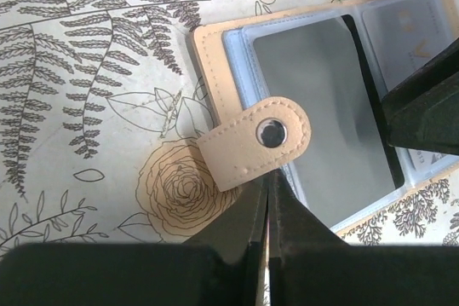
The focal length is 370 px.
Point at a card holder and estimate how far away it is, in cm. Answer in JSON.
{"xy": [327, 54], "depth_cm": 16.4}
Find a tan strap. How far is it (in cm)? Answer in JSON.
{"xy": [239, 158], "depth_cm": 12.7}
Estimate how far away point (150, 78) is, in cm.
13.9
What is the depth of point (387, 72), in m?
0.182
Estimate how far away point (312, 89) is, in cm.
16.0
